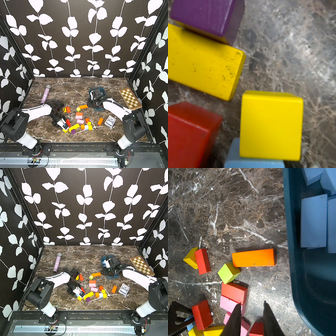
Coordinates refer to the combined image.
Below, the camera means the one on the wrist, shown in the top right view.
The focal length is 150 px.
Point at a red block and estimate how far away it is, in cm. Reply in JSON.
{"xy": [173, 159], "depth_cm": 7.5}
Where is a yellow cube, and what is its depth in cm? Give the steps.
Position in the image: (271, 125)
Opposite edges: (240, 123), (302, 127)
Size in pixels = sqrt((302 - 240)^2 + (127 - 123)^2) = 62 px
Real size ≈ 3.0 cm
Distance from the camera = focal length * real size / size in pixels = 150 * 3.0 / 62 = 7.3 cm
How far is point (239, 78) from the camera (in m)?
0.100
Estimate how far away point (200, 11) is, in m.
0.074
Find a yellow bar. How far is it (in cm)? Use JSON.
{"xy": [168, 54], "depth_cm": 8.9}
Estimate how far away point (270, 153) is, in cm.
7.4
